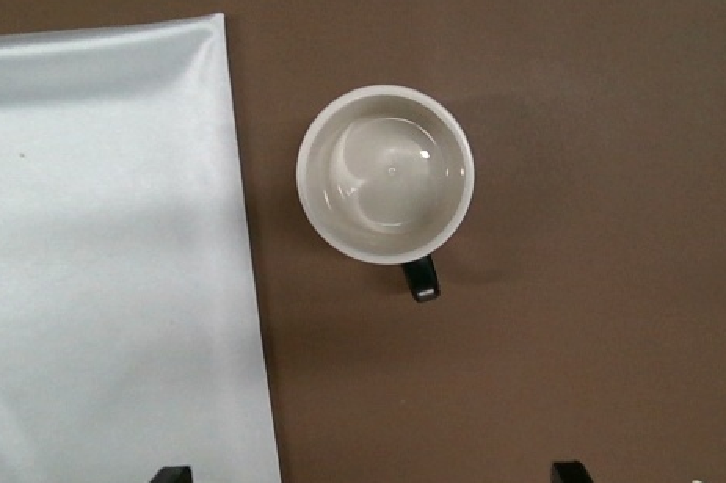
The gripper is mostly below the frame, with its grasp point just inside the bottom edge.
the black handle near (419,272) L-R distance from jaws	0.6 inches right
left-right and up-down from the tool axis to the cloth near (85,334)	8.8 inches left, 1.2 inches down
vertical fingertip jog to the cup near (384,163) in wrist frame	3.5 inches up
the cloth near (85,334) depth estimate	17.0 inches
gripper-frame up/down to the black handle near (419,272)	0.8 inches up
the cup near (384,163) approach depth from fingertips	10.2 inches
